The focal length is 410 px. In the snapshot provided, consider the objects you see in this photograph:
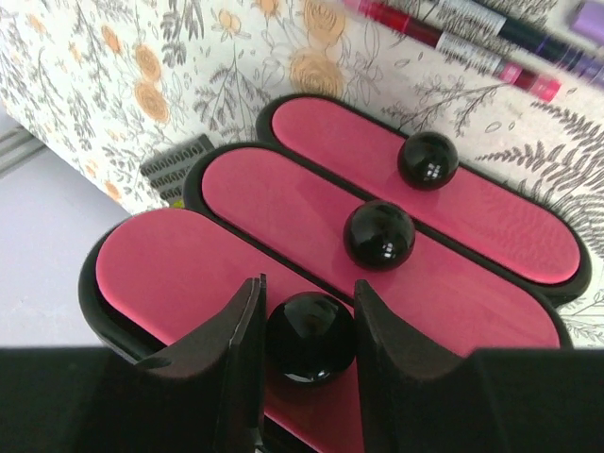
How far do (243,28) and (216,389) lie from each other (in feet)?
0.83

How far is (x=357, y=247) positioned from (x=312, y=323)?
0.05m

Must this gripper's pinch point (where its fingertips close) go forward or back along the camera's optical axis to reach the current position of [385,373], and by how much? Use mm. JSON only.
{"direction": "back", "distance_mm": 91}

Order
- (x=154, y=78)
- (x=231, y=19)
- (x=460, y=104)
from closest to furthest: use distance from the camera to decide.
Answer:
(x=460, y=104), (x=231, y=19), (x=154, y=78)

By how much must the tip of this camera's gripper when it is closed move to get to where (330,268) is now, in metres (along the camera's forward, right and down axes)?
(0.013, 0.007, -0.004)

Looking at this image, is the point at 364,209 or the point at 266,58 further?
the point at 266,58

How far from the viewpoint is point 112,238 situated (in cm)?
15.3

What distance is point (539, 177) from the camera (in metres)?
0.21

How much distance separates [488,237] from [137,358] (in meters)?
0.16

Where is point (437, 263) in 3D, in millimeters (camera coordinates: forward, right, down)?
(172, 58, 16)

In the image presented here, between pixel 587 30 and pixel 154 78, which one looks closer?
pixel 587 30

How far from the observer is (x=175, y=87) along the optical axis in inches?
13.21

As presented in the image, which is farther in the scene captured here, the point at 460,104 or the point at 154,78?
the point at 154,78

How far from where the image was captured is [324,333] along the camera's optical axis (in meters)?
0.12

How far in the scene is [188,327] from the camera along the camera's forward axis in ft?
0.45

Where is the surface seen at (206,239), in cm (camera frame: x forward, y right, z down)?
(15.9, -3.7, 0.5)

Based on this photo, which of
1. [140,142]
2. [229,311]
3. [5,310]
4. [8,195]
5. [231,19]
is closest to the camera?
[229,311]

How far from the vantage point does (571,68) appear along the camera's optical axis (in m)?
0.17

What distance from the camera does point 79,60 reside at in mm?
387

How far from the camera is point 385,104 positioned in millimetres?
239

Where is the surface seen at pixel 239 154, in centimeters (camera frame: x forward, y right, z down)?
(19.2, -2.9, -3.4)

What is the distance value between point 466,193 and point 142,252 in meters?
0.16

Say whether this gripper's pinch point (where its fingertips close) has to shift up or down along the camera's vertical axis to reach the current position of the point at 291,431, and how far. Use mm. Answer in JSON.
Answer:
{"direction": "down", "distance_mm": 41}

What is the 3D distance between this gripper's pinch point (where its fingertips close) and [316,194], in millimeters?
50

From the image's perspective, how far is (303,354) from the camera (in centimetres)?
11.9

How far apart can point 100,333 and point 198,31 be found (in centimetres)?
22.3

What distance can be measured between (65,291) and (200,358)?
0.56 metres
